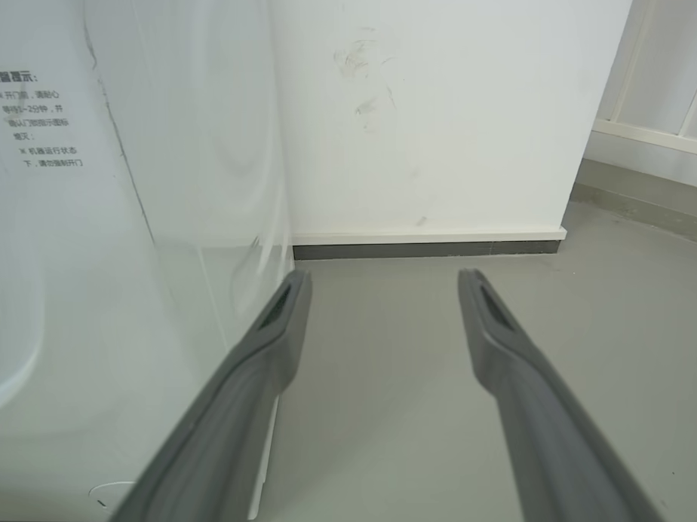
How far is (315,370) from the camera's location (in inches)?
26.24

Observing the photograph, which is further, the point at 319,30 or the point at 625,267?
the point at 625,267

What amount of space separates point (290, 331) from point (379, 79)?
741 mm

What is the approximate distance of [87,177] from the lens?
199 millimetres

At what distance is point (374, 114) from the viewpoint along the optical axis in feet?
2.504

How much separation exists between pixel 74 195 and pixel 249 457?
197mm

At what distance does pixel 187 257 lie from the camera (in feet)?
0.898

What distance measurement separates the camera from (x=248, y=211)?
17.96 inches

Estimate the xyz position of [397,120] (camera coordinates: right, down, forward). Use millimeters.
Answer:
(102, -291, 766)

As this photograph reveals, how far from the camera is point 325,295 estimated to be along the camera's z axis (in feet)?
2.756

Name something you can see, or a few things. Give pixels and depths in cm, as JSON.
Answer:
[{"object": "washing machine", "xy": [87, 292], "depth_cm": 24.1}, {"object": "Chinese notice", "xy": [38, 120], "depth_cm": 18.2}]

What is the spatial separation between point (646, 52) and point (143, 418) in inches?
59.30

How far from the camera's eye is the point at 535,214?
874mm

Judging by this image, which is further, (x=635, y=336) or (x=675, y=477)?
(x=635, y=336)

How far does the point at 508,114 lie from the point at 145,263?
2.476ft

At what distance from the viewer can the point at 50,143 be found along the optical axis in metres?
0.188

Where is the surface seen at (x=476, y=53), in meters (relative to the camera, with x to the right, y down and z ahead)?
(0.244, -0.400, 0.691)

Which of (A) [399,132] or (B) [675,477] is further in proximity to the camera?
(A) [399,132]
